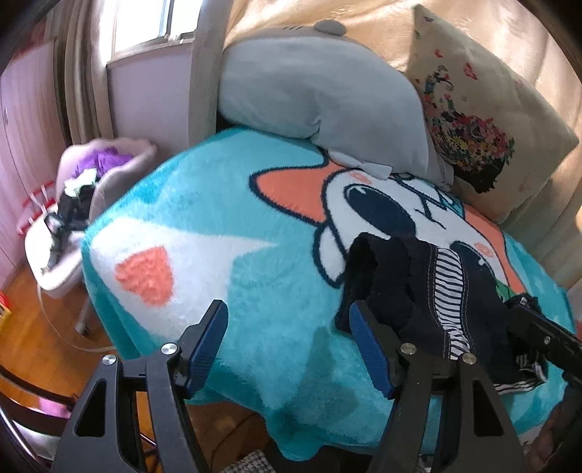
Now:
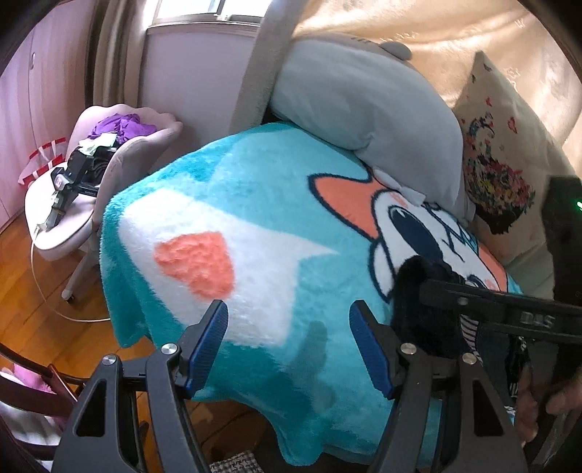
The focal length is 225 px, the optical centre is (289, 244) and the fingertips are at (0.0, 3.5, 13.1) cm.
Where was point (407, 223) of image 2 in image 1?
[369, 199]
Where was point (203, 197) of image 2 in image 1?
[150, 217]
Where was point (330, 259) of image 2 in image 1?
[268, 252]
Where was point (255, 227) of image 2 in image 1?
[195, 235]
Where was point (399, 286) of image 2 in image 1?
[352, 268]
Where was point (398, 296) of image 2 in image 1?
[352, 279]
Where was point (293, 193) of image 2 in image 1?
[233, 195]
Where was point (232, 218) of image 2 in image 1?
[175, 230]
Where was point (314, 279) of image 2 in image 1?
[247, 275]
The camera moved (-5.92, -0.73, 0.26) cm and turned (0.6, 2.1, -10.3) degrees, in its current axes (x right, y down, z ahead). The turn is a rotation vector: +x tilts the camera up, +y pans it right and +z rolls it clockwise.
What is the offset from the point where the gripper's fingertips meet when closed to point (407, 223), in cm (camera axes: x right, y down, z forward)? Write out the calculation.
Match in image 1: (369, 199)
Lens distortion: too large to triangulate
Depth ≈ 26.9 cm
Right of the camera ≈ 15.9 cm
Down from the camera ≈ -2.8 cm
Offset = (right, down, depth) − fingertips = (15.9, -2.8, 26.9) − (0.0, 3.5, 13.1) = (15.9, -6.3, 13.8) cm
Is that point where the fingertips would close? no
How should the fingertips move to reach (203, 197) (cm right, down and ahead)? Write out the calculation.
Match in image 1: (150, 217)
Lens distortion: too large to triangulate
Depth ≈ 17.5 cm
Right of the camera ≈ -7.2 cm
Down from the camera ≈ -3.9 cm
Offset = (right, down, depth) − fingertips = (-7.2, -3.9, 17.5) − (0.0, 3.5, 13.1) = (-7.2, -7.4, 4.4) cm
Is that point where the fingertips would close? no
